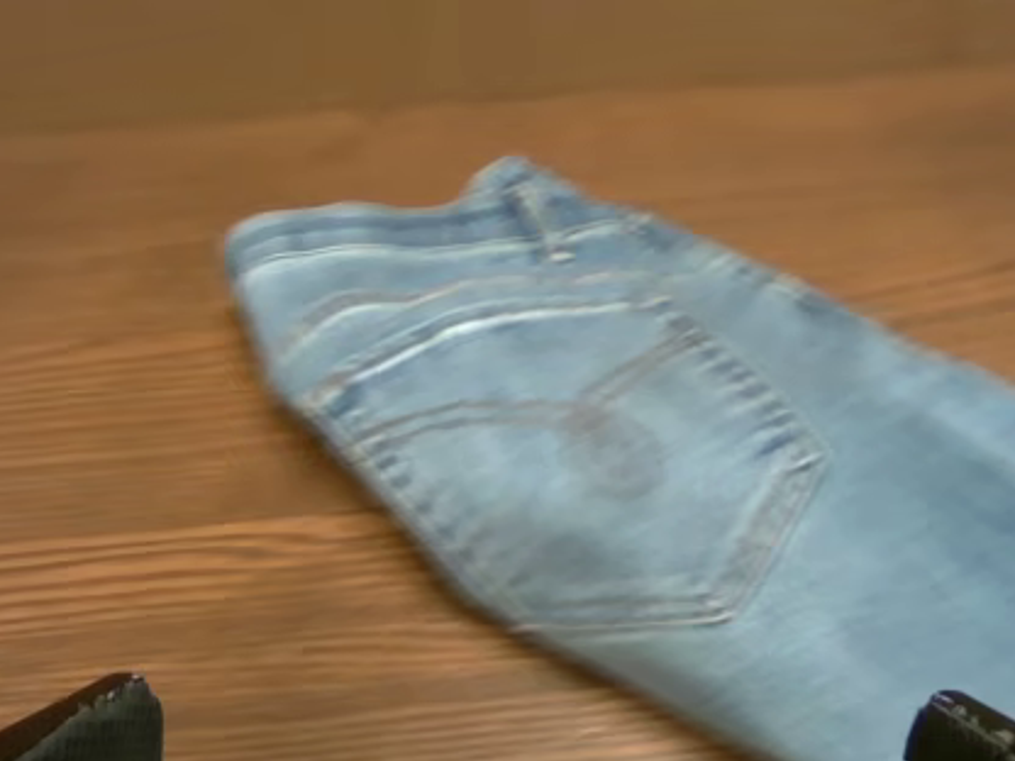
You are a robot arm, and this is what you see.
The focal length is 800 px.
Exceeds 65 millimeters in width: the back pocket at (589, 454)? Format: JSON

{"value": true}

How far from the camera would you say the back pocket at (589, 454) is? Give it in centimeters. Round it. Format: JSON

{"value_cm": 24}

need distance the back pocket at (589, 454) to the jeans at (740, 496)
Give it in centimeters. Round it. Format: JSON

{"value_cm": 5}

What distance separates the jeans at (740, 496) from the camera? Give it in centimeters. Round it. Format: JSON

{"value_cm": 22}

